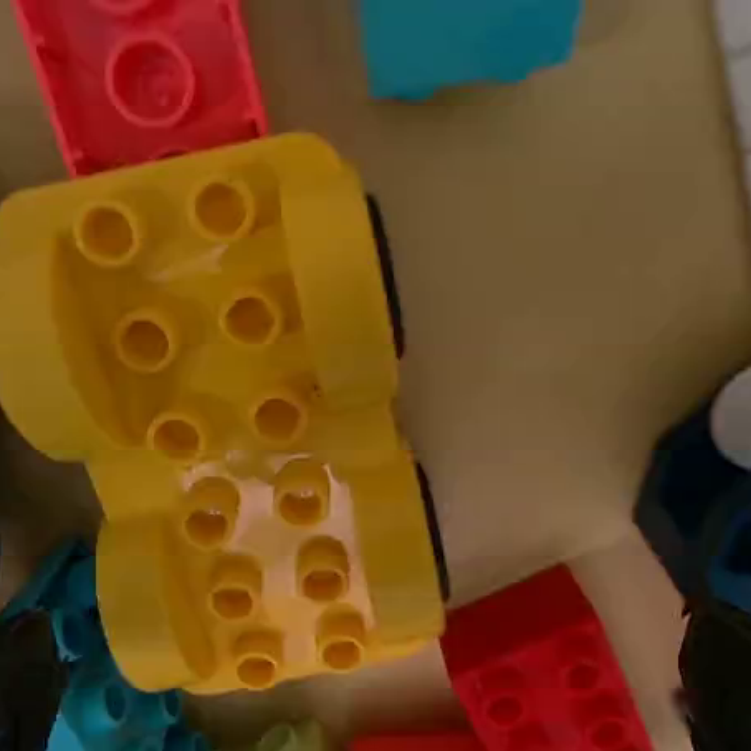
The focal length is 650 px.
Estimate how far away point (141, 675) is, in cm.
10.5
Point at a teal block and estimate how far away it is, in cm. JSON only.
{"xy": [470, 37], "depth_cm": 9.7}
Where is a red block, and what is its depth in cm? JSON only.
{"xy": [139, 75], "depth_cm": 9.9}
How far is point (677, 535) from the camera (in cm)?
12.0
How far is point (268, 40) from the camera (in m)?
0.110
